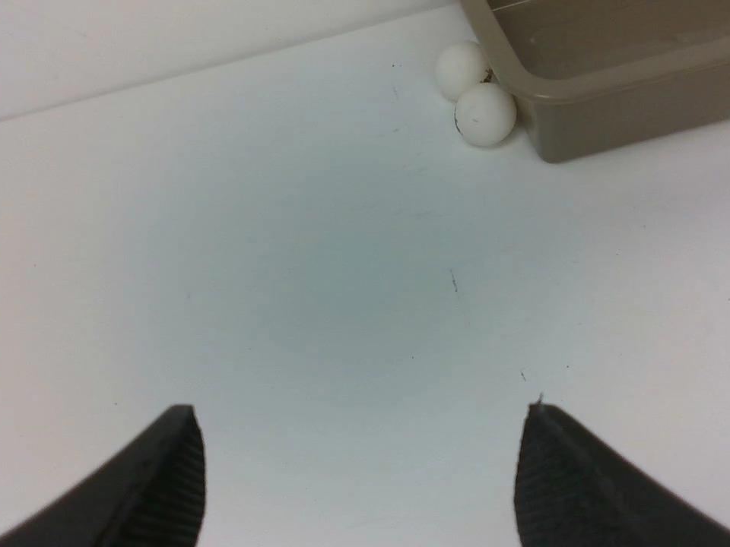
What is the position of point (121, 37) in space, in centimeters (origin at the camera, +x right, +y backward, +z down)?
(-18.4, -51.8, -17.8)

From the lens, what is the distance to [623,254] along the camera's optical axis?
404 mm

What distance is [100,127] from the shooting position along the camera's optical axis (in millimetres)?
527

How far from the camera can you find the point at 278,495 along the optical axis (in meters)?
0.35

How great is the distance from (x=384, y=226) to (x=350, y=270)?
3.9cm

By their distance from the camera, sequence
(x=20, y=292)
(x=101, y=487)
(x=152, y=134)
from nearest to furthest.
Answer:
1. (x=101, y=487)
2. (x=20, y=292)
3. (x=152, y=134)

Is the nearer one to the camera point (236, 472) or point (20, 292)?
point (236, 472)

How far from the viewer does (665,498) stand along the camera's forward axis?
0.09 meters

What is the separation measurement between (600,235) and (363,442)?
0.19 metres

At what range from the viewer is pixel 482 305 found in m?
0.40

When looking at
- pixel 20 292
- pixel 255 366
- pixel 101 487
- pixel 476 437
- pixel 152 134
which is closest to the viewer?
pixel 101 487

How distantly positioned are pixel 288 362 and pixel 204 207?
13.9cm

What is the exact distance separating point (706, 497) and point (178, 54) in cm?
46.5

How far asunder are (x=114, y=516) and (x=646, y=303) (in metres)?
0.35

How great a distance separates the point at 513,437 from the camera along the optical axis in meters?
0.35

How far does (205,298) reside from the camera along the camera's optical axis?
423 mm

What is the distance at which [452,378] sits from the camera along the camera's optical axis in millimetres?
372

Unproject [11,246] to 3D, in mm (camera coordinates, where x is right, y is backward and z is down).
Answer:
(-244, -469, -19)

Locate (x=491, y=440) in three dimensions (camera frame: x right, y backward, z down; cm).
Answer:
(6.4, -35.1, 8.5)

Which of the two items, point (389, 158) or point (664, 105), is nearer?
point (664, 105)

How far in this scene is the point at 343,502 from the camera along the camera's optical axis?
0.34 meters

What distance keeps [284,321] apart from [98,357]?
0.375 ft

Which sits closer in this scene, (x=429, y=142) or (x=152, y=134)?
(x=429, y=142)
